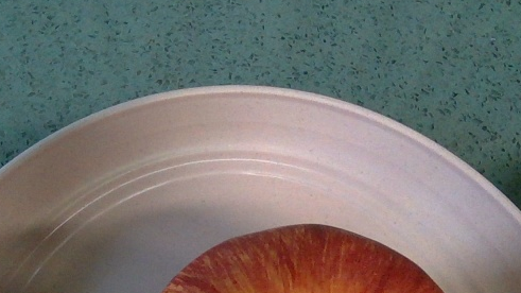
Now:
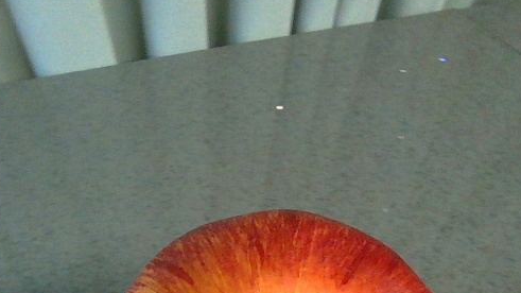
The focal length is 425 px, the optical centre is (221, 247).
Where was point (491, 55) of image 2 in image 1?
out of view
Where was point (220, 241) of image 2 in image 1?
moved
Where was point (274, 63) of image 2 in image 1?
out of view
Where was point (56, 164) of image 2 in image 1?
out of view
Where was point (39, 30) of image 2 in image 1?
out of view
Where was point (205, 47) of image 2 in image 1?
out of view
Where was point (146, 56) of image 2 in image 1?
out of view
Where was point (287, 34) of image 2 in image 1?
out of view
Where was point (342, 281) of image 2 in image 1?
moved
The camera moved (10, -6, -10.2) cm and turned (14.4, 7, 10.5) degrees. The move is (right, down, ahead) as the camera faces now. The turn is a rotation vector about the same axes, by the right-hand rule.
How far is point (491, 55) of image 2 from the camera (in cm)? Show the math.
Same point in image 1: out of view, so can't triangulate
Depth ≈ 51.7 cm
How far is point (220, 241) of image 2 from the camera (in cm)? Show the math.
Same point in image 1: it moved, so can't triangulate
Depth ≈ 7.7 cm
